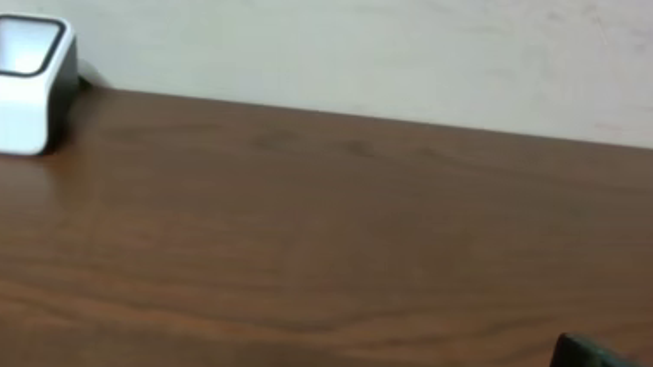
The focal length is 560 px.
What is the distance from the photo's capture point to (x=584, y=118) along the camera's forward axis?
2.049ft

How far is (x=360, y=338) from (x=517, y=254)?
0.527 ft

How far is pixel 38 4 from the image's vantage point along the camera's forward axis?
524 millimetres

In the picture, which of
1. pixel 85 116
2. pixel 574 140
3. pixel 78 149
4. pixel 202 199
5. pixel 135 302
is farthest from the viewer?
pixel 574 140

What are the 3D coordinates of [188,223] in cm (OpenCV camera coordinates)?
(-10.1, 2.9, 39.8)

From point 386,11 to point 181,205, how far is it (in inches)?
11.18

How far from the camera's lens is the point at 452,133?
0.600m

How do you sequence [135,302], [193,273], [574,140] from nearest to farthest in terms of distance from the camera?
1. [135,302]
2. [193,273]
3. [574,140]

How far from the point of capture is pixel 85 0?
52.6 centimetres

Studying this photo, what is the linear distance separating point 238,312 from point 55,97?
0.830 feet

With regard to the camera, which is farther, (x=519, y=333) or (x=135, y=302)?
(x=519, y=333)

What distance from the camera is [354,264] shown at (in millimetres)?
387

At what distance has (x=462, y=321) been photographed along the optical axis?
0.356 metres

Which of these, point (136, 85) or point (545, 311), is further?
point (136, 85)

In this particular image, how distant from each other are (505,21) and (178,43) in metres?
0.323

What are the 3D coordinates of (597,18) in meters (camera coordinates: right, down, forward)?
(0.257, -0.159, 0.571)

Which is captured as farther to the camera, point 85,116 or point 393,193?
point 85,116

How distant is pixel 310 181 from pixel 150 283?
0.178 metres

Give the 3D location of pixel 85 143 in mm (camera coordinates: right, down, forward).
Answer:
(-213, -35, 470)

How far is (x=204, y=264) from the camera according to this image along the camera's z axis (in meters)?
0.362

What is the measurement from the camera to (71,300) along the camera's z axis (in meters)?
0.314

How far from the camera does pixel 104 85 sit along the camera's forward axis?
570 mm

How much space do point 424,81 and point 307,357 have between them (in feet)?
1.194
